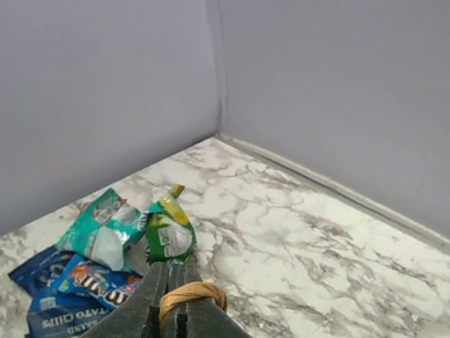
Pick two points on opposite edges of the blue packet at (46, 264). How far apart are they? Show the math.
Actual span ≈ 8.6 cm
Endpoints: (20, 285), (65, 251)
Span in pixels = sqrt((65 - 20)^2 + (285 - 251)^2) = 56 px
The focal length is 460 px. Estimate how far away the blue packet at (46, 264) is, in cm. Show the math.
Depth = focal length * actual span / span in pixels = 460 * 8.6 / 56 = 70.6 cm
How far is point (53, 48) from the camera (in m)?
0.766
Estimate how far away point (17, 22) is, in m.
0.714
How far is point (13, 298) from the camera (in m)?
0.699
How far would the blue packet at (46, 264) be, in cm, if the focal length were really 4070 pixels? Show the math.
Depth = focal length * actual span / span in pixels = 4070 * 8.6 / 56 = 625.0 cm
